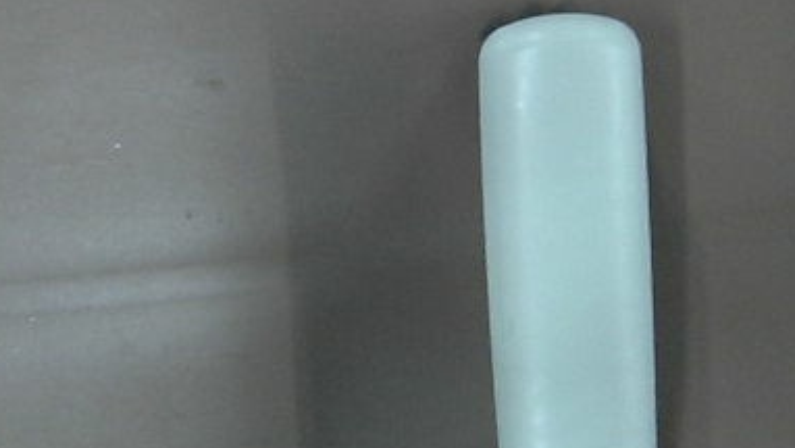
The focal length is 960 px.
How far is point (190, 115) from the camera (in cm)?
29.4
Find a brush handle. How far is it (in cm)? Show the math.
Position in the image: (560, 76)
Edge pixels: (494, 359), (652, 352)
Size in pixels = √((652 - 494)² + (359 - 352)²) = 158 px
Actual size ≈ 3.8 cm
Distance = focal length · actual size / size in pixels = 960 · 3.8 / 158 = 23.1 cm
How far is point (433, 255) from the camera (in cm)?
29.2
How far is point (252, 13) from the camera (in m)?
0.291
